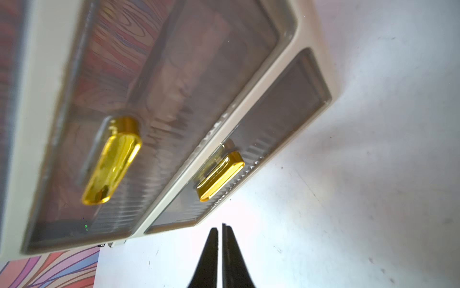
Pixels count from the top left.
the gold handle seen at (x=230, y=165) width (centimeters) ... 1.5
viewer distance to the gold handle seen at (x=230, y=165) (centimeters) ... 12.2
est. length of the gold handle seen at (x=230, y=165) (centimeters) ... 4.9
